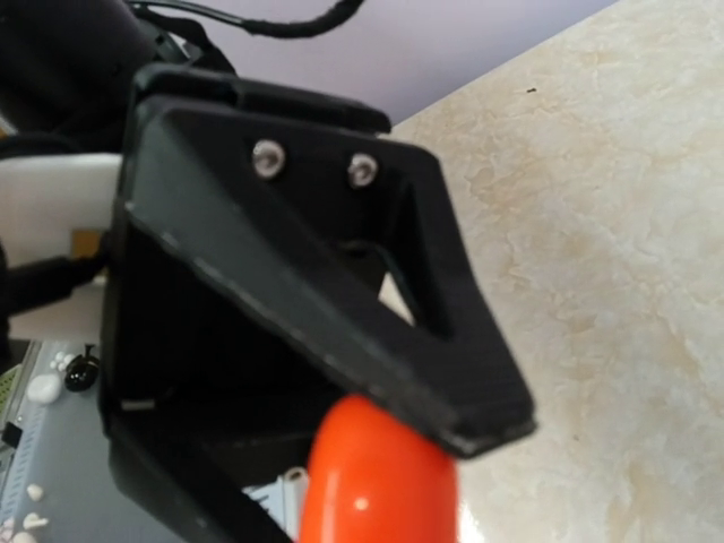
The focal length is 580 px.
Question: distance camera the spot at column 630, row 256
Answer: I'd estimate 14.7 inches.

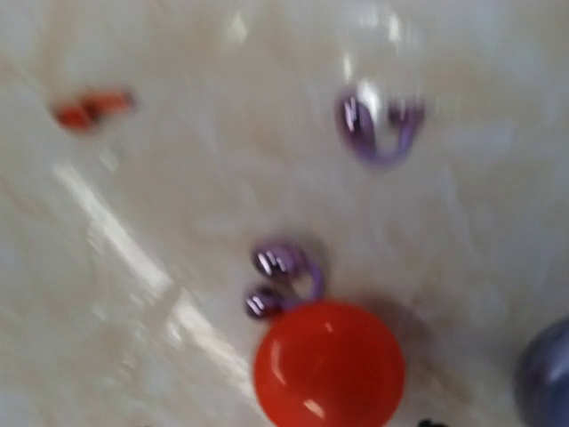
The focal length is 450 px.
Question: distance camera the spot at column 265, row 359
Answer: I'd estimate 5.7 inches.

